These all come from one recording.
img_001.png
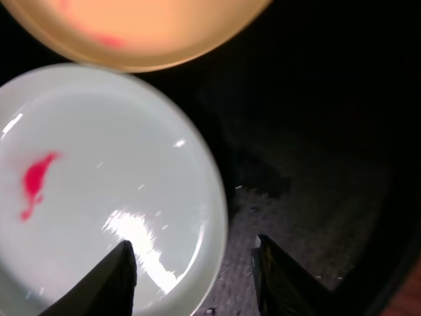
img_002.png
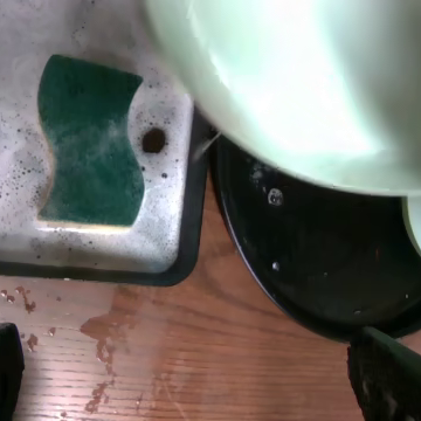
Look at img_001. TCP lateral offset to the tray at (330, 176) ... right: 3.3 in
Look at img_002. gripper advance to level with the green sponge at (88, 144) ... 7.8 in
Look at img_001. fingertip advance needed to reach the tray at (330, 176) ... 3.0 in
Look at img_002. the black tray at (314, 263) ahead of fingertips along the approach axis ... 9.2 in
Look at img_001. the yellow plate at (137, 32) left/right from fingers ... left: 1.2 in
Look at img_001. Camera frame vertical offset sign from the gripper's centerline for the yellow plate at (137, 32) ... up
